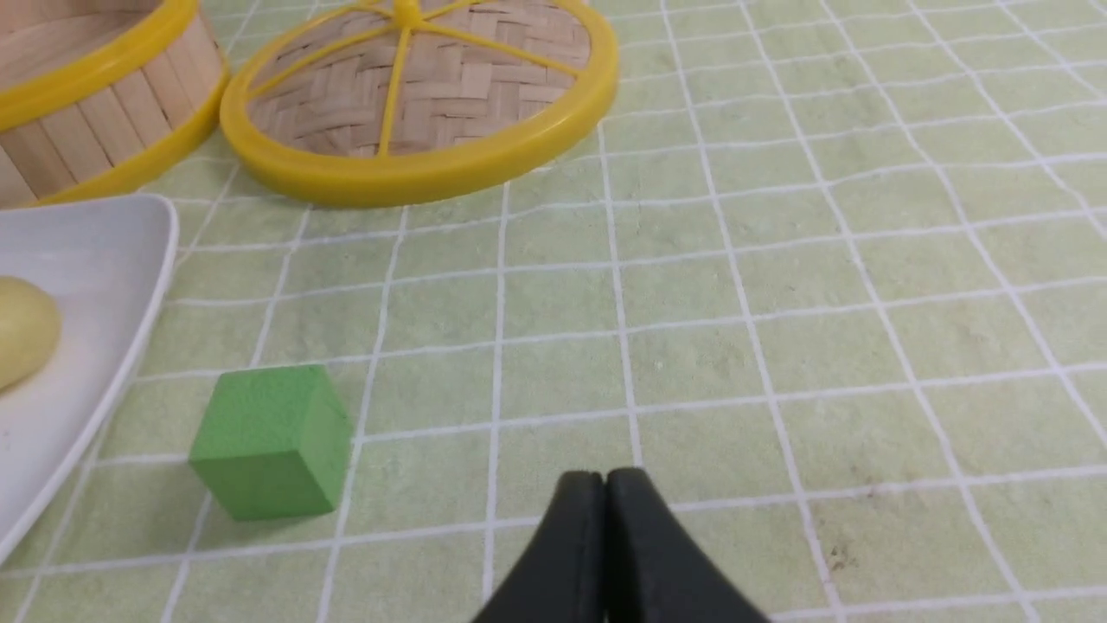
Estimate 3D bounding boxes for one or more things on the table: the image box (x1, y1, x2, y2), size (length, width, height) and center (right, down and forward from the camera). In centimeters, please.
- green block: [189, 365, 353, 521]; [3.6, 3.5, 3.5]; [-8.8, 4.5, 25.9] cm

